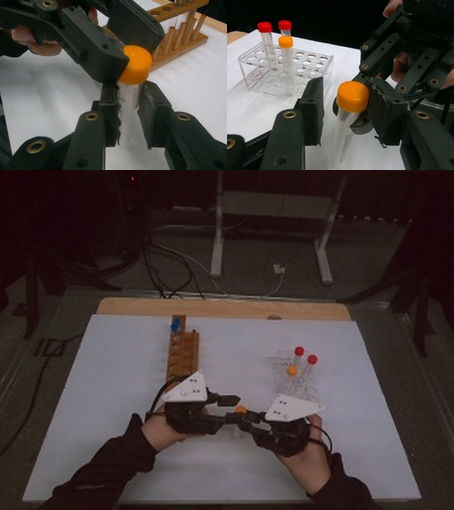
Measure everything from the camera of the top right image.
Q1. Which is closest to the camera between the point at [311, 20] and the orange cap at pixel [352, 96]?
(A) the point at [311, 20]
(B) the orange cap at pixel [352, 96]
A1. (B)

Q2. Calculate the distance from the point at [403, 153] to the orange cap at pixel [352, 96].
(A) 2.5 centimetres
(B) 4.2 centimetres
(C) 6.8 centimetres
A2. (B)

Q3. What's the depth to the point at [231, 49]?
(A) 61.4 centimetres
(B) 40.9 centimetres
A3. (B)

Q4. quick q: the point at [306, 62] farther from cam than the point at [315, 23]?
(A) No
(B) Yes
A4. (A)

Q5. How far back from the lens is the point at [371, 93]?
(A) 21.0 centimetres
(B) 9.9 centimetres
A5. (B)

